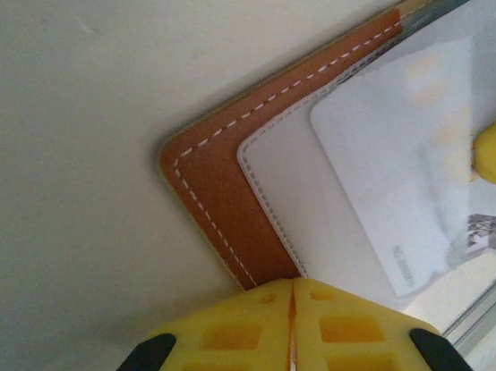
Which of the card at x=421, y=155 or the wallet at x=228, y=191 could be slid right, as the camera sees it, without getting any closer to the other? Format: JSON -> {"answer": "the card"}
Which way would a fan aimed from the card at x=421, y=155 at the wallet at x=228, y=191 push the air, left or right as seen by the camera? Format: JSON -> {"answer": "left"}
